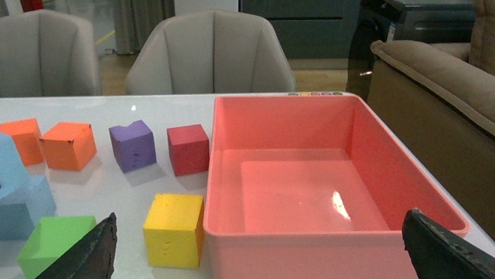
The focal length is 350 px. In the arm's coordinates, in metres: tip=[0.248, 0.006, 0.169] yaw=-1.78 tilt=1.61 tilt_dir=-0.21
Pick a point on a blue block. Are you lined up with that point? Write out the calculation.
Blue block: at (13, 217)
Spot straight below the gripper: below the image
Error right in the image ≈ -0.271 m
Error up in the image ≈ 0.254 m
Image right, in the arm's axes = (cos(yaw), sin(yaw)) = (cos(-1.78), sin(-1.78)) = (-0.208, -0.978)
Image up, in the arm's axes = (-sin(yaw), cos(yaw)) = (0.978, -0.208)
Move = error right × image right + error up × image up = -0.271 × (-0.208, -0.978) + 0.254 × (0.978, -0.208) = (0.305, 0.212) m
Goal = tip + move = (0.248, 0.006) + (0.305, 0.212) = (0.553, 0.218) m
Length of the move = √(0.305² + 0.212²) = 0.371 m
Lined up (within 0.02 m)? 0.371 ≥ 0.02, so no
